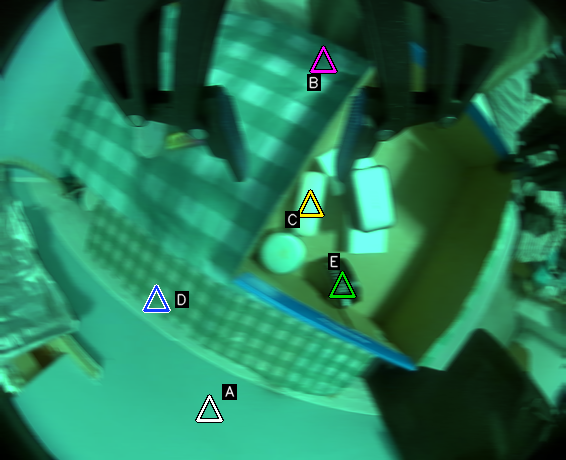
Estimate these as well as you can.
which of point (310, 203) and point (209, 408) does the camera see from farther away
Point (209, 408)
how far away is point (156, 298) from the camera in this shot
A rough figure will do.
Roughly 0.60m
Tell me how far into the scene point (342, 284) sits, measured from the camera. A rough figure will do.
Roughly 0.22m
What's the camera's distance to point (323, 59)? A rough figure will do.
Roughly 0.24m
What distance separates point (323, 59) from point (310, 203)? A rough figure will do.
Roughly 0.22m
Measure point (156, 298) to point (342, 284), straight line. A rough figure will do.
Roughly 0.65m
